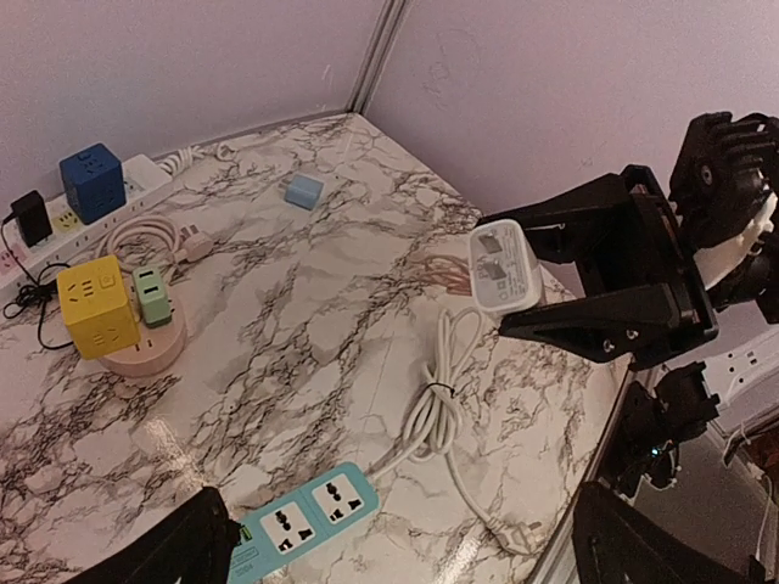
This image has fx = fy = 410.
**Which direction, left or right, in the image should the blue cube at (x=93, y=181) be carried to place it onto the white charger?**
Right

**Assuming they are the same real size, which would fill more of this camera's frame, the blue cube at (x=93, y=181) or the white charger?**
The white charger

**After rotating the image 180 degrees, does the white charger appear to the left of the blue cube at (x=93, y=181)?**
Yes

**Were the photo printed and hung upside down on a wall, which of the blue cube at (x=93, y=181) or the white charger would be seen nearer the floor?**
The blue cube

